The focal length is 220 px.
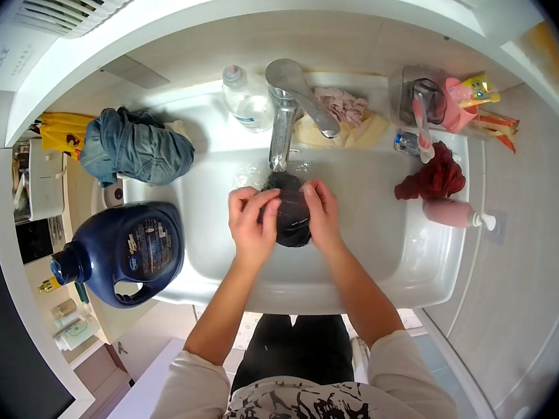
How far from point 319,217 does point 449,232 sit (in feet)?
1.07

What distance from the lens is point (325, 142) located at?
36.7 centimetres

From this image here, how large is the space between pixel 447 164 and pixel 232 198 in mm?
399

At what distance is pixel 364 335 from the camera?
358 millimetres

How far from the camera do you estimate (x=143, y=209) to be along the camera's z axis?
0.35 m

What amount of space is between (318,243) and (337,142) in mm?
184

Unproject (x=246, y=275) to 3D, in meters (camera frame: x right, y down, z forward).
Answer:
(-0.055, 0.112, 0.350)

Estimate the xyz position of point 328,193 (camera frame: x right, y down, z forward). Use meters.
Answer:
(0.084, -0.027, 0.366)

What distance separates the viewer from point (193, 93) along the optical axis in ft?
1.16

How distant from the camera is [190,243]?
47.1cm

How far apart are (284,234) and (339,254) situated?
11.4 cm

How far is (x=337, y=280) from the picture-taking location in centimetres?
38.6

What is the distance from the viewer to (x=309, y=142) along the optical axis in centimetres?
36.8

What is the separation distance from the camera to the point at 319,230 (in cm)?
35.6

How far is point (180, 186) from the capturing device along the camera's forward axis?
0.45 metres

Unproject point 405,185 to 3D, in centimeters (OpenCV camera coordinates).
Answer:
(26.1, -4.8, 38.9)
